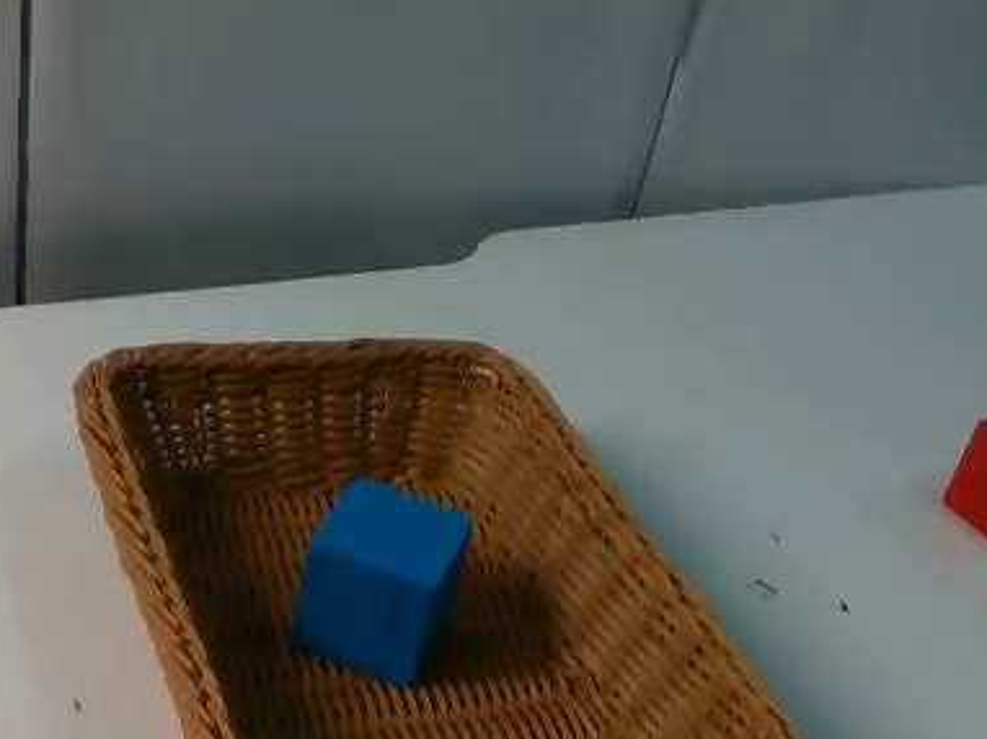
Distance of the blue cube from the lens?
approx. 56.1 cm
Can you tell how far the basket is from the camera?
approx. 58.1 cm
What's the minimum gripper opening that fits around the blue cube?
approx. 5.4 cm
